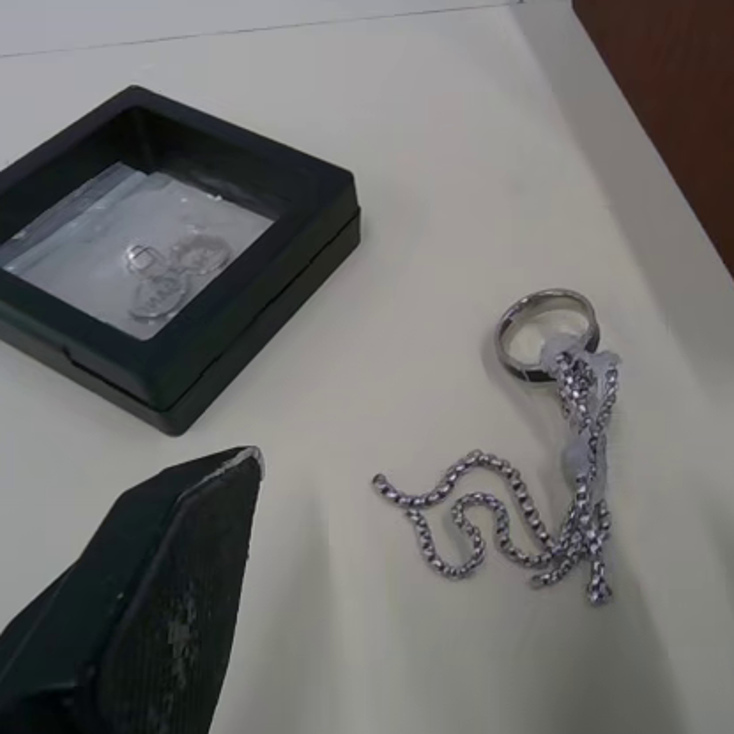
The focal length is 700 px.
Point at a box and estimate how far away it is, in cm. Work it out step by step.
Pixel: (39, 257)
Edges: (27, 352), (236, 127)
Apparent span = sqrt((236 - 27)^2 + (352 - 127)^2) = 307 px
Actual span ≈ 7.1 cm
Distance from the camera = focal length * actual span / apparent span = 700 * 7.1 / 307 = 16.2 cm
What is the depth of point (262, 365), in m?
0.16
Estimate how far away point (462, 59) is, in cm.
23.1
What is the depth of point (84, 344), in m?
0.13
